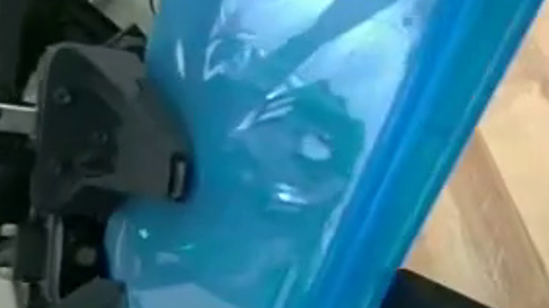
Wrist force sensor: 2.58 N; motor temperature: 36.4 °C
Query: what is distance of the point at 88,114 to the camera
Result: 192 mm.
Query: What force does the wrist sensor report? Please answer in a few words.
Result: 2.58 N
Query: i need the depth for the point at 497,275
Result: 293 mm.
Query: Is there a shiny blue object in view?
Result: Yes, a shiny blue object is in view.
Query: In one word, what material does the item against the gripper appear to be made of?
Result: Plastic
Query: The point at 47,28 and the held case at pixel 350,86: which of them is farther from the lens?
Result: The point at 47,28.
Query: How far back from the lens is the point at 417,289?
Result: 99 mm.
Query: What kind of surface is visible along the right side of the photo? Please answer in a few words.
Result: A light brown, wood-like surface
